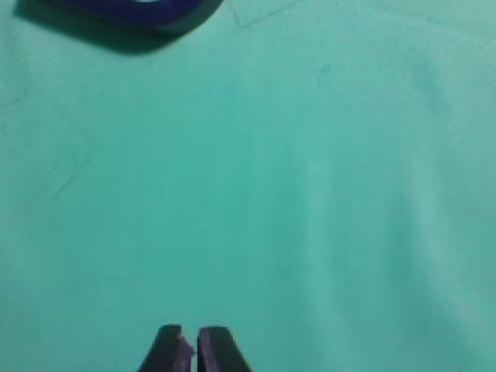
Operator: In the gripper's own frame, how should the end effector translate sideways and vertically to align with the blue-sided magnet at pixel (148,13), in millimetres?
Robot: Move 14 millimetres left and 39 millimetres up.
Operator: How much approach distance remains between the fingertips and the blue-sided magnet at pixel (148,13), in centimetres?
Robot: Looks like 16.4 centimetres.
